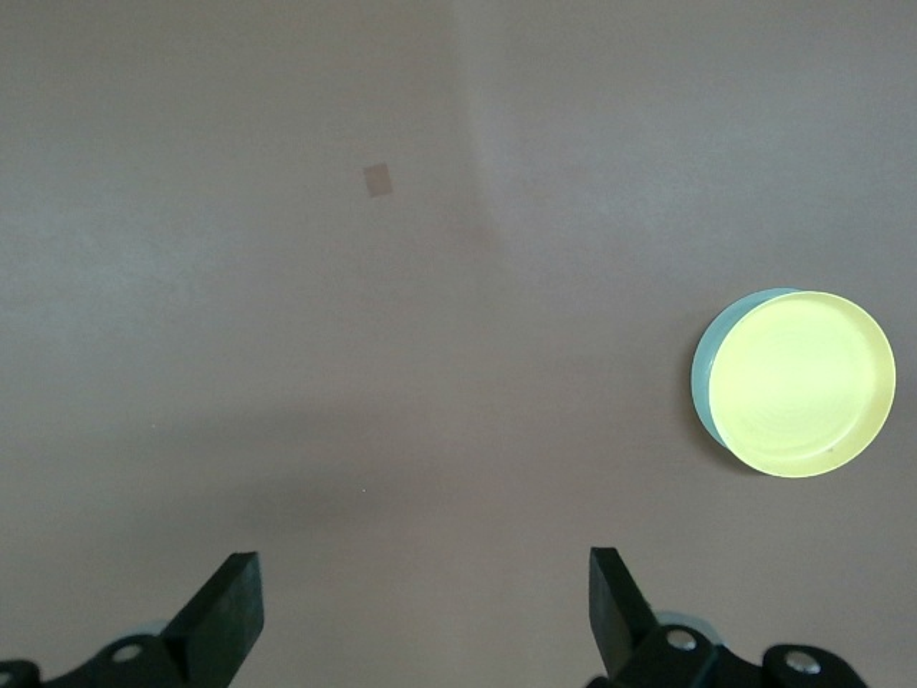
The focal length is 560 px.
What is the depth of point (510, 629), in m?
0.600
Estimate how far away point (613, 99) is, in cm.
54.2
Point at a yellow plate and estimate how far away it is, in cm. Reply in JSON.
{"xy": [804, 369], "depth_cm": 55.0}
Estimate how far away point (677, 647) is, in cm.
10.1
